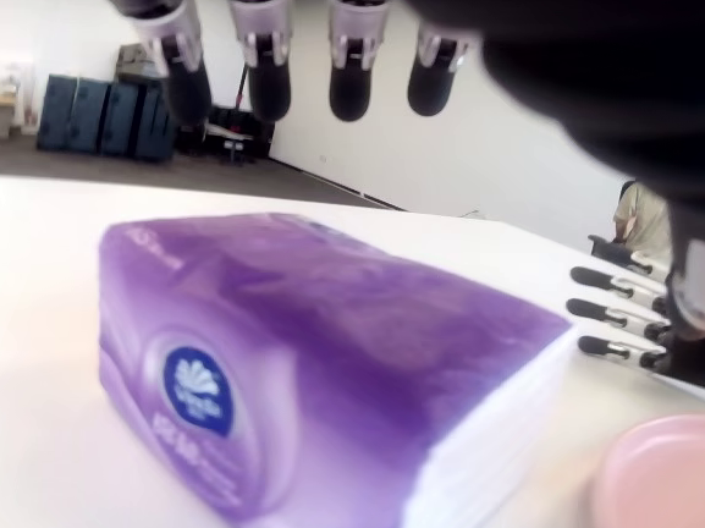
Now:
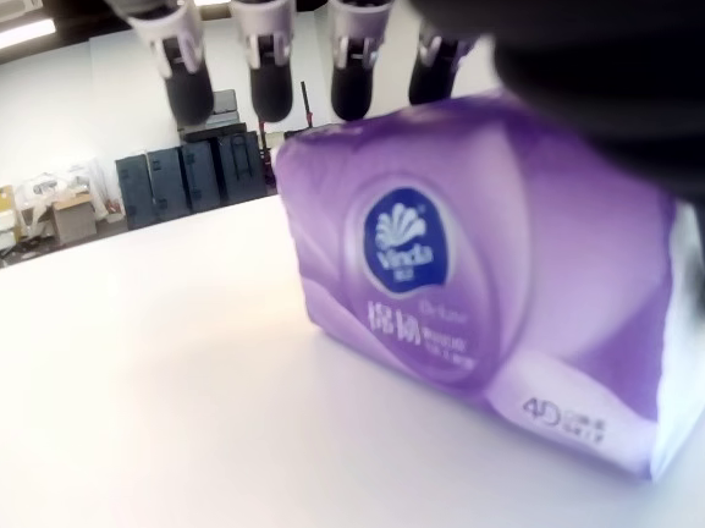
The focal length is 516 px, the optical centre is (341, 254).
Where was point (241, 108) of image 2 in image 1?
hidden
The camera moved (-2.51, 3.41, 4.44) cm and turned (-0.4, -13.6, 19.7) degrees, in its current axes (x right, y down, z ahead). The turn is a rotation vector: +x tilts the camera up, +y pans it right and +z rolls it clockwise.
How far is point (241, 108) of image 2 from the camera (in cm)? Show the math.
In image 1: hidden, so can't triangulate
Depth ≈ 569.3 cm
